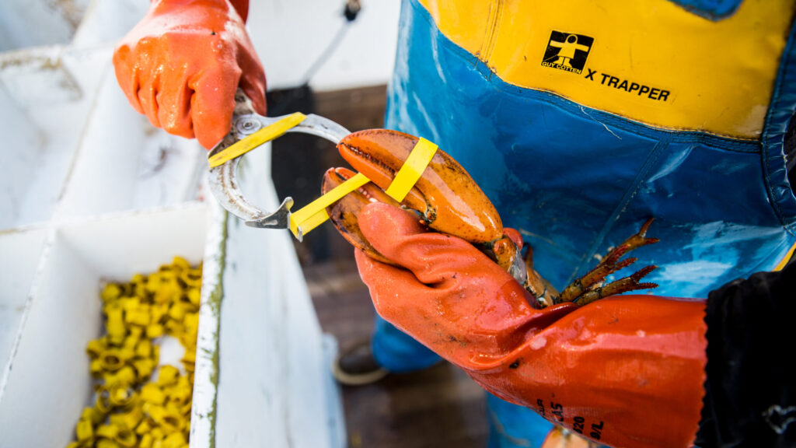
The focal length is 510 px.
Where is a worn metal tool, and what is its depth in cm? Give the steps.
Pixel: (244, 145)
Opposite edges: (225, 208), (292, 114)
Size in pixels = sqrt((292 - 225)**2 + (208 - 114)**2) = 115 px
True size ~ 9.0 cm
Depth = focal length * true size / size in pixels = 510 * 9.0 / 115 = 39.9 cm
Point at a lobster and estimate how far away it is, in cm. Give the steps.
Pixel: (462, 215)
Opposite edges: (329, 169), (654, 287)
Size in pixels = sqrt((654 - 329)**2 + (287 - 169)**2) = 346 px
True size ~ 22.8 cm
Depth = focal length * true size / size in pixels = 510 * 22.8 / 346 = 33.6 cm
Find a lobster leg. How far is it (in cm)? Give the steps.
Pixel: (610, 268)
Opposite edges: (556, 302), (658, 239)
Size in pixels = sqrt((658 - 556)**2 + (302 - 239)**2) = 120 px
True size ~ 8.8 cm
Depth = focal length * true size / size in pixels = 510 * 8.8 / 120 = 37.4 cm
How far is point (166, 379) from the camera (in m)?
0.52
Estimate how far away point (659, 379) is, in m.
0.28
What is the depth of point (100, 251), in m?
0.55
